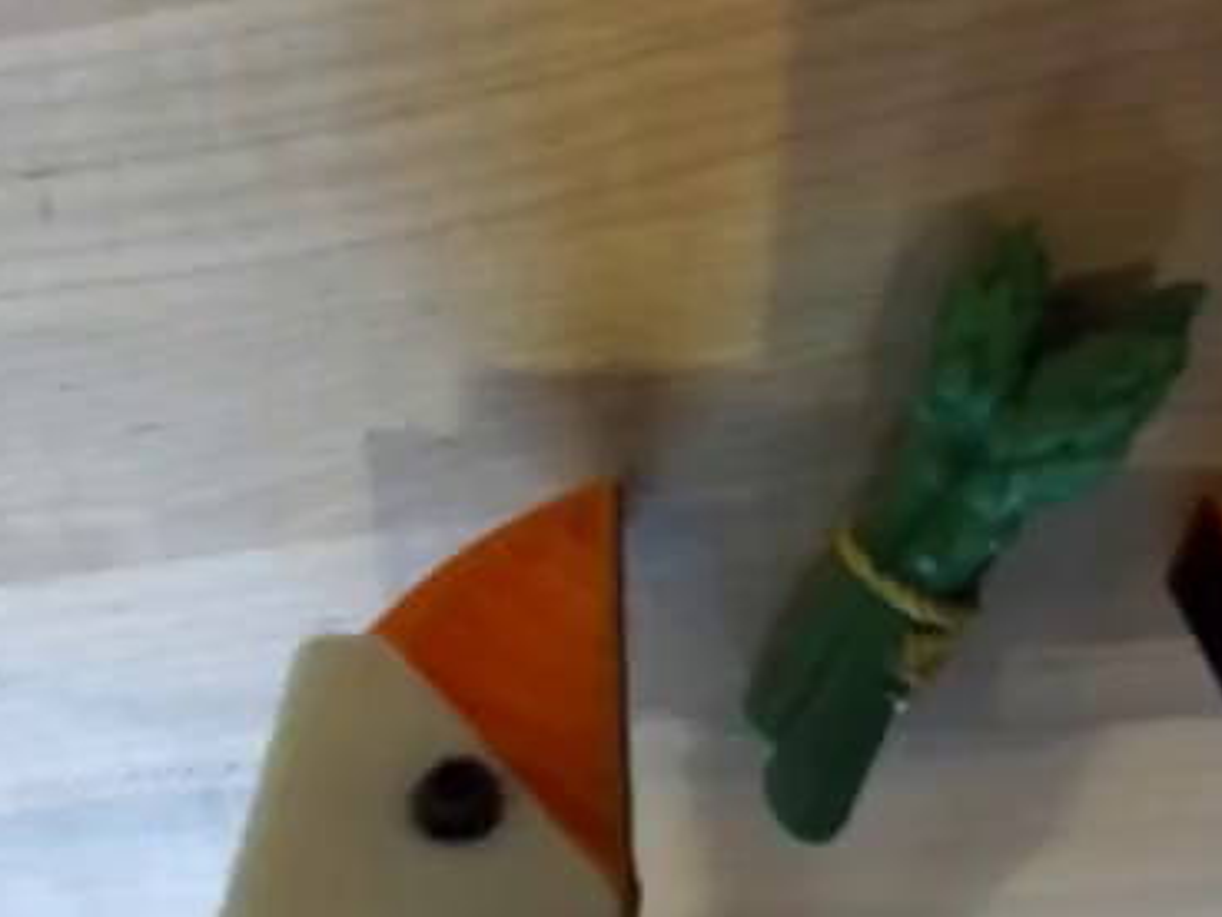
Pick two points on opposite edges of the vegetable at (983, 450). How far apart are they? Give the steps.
Physical size ≈ 9.1 cm
Opposite edges: (763, 782), (1104, 270)
Size in the image = √((1104 - 763)² + (782 - 270)²) = 615 px
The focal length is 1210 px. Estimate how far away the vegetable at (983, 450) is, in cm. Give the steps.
Distance from the camera = focal length × physical size / size in the image = 1210 × 9.1 / 615 = 17.9 cm
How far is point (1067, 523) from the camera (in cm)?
18.9
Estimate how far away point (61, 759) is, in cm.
21.6
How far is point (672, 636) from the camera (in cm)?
19.9
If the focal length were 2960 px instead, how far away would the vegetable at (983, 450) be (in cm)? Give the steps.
Distance from the camera = focal length × physical size / size in the image = 2960 × 9.1 / 615 = 43.8 cm
